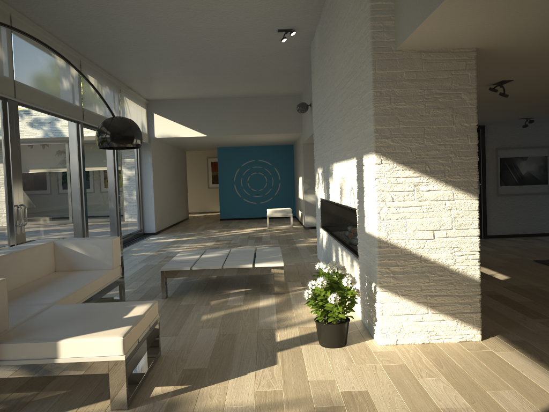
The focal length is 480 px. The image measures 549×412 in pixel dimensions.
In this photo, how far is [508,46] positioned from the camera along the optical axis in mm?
3119

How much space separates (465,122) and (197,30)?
12.9 ft

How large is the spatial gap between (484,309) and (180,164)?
11.5 metres

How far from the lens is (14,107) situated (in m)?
5.04

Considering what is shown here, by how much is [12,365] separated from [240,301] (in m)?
2.36

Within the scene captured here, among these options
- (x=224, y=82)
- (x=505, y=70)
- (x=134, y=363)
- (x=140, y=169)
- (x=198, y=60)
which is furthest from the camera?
(x=140, y=169)

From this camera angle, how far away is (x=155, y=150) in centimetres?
1117

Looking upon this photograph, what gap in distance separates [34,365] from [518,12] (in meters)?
3.05

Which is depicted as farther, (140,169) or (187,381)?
(140,169)

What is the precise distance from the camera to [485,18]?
254 cm

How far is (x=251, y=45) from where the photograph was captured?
6.71 m

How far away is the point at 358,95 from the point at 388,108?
1.62ft

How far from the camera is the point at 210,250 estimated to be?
19.2ft

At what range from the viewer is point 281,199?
14.3 m

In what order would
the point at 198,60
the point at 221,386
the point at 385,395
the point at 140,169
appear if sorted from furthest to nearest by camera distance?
the point at 140,169 → the point at 198,60 → the point at 221,386 → the point at 385,395

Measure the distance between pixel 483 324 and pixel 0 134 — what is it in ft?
15.8

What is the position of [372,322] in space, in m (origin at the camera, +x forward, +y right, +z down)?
(3.37, 0.69, 0.86)

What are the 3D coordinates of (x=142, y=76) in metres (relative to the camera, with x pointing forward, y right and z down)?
(8.41, -2.34, -2.17)

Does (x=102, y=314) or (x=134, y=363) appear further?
(x=134, y=363)

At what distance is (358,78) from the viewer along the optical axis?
3519mm

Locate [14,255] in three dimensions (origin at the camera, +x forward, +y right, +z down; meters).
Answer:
(3.66, -2.00, 0.43)

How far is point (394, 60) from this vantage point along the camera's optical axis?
10.2 feet

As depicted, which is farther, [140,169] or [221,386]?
[140,169]
